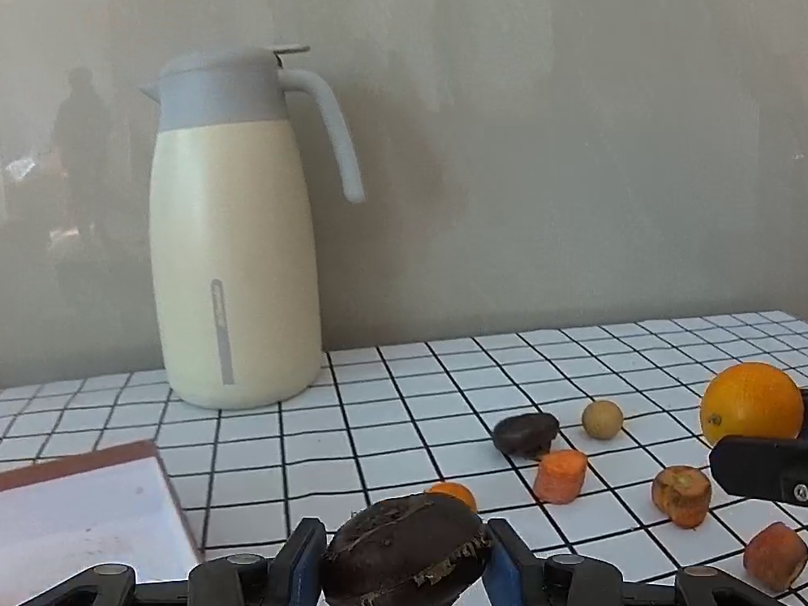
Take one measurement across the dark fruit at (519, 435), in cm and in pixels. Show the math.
Actual size ~ 4.2 cm
Edge pixels: (492, 435), (556, 435)
Apparent size = 556 - 492 = 64 px
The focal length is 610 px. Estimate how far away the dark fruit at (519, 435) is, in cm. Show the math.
Depth = focal length * actual size / apparent size = 610 * 4.2 / 64 = 40.0 cm
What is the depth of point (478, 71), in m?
0.53
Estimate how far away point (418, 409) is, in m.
0.46
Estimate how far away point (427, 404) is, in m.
0.46
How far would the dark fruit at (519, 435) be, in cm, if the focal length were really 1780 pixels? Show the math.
Depth = focal length * actual size / apparent size = 1780 * 4.2 / 64 = 116.8 cm
